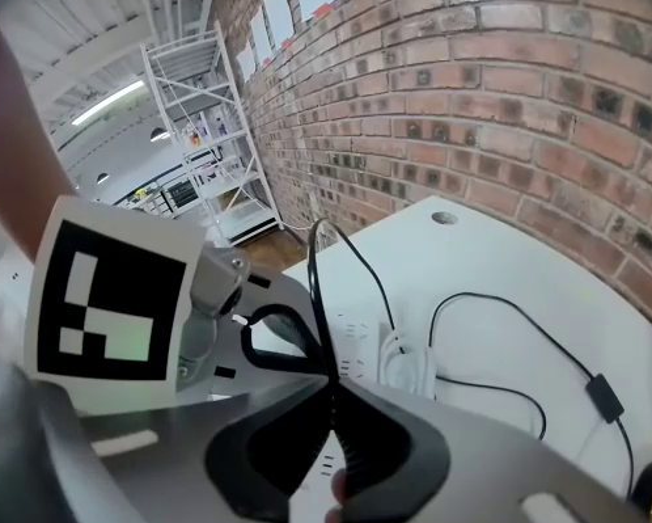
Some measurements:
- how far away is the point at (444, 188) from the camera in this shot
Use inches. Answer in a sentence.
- From the lens, the point at (444, 188) is about 17.4 in away.
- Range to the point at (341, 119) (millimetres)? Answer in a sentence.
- The point at (341, 119) is at a depth of 633 mm.
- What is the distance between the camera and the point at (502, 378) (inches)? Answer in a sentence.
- The z-distance from the camera to the point at (502, 378) is 5.6 in.
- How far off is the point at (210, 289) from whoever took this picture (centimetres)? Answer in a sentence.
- From the lens, the point at (210, 289) is about 8.4 cm away.
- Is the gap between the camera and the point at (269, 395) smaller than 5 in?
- yes
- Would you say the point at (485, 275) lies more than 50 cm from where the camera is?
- no
